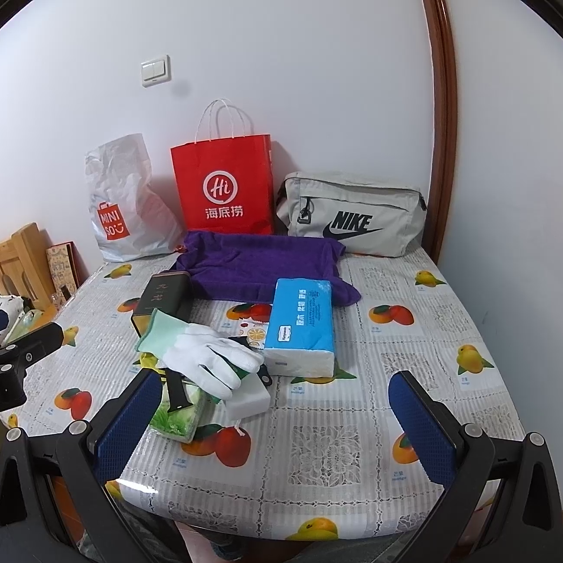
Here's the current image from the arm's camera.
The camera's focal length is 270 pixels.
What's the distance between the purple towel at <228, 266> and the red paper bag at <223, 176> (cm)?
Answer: About 21.9 centimetres, straight-line.
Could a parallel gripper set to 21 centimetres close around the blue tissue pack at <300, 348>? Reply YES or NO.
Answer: YES
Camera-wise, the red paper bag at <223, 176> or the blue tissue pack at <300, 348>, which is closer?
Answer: I'd say the blue tissue pack.
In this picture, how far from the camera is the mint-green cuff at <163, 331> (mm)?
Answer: Roughly 358 millimetres.
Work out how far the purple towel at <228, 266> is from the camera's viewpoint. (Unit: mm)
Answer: Approximately 582 millimetres.
